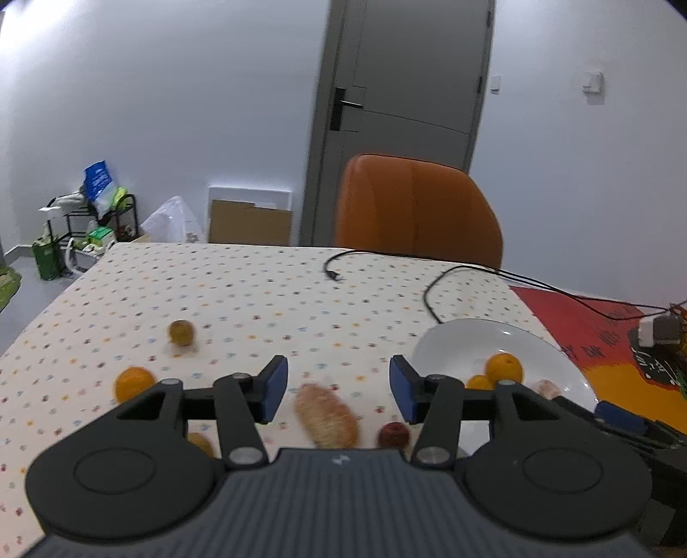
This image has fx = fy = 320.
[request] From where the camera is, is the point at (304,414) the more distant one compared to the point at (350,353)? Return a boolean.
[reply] False
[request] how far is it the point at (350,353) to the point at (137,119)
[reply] 181.9 cm.
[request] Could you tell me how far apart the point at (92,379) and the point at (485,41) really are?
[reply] 207.0 cm.
